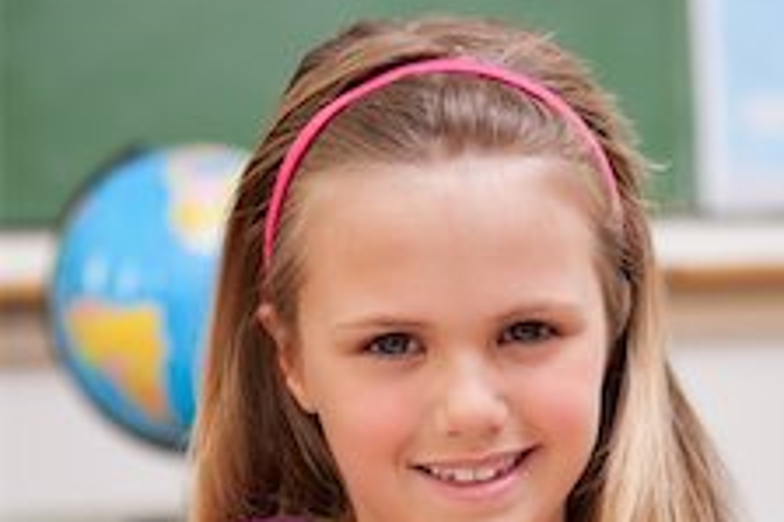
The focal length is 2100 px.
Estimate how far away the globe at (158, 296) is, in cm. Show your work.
Edges: (183, 143), (127, 434)
Physical size ≈ 35.7 cm
Size in the image = √((183 − 127)² + (434 − 143)²) = 296 px
Depth = focal length × physical size / size in the image = 2100 × 35.7 / 296 = 253.3 cm
